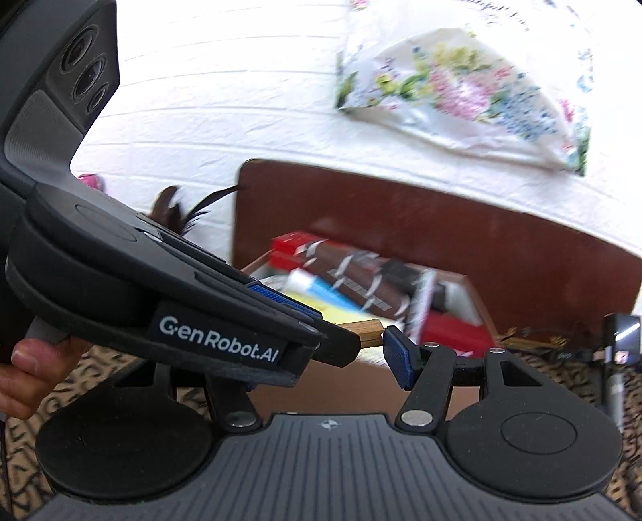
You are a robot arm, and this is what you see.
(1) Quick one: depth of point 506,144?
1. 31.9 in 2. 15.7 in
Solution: 2
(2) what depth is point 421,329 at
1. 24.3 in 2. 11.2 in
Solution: 2
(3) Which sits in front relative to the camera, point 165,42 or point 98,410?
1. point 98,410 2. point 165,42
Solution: 1
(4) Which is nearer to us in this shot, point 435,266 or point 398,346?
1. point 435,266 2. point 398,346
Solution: 2
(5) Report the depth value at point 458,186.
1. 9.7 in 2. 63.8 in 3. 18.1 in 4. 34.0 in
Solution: 3
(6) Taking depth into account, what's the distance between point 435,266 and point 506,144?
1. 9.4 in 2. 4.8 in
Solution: 1
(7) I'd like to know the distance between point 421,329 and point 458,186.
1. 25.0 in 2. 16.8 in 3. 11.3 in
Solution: 3
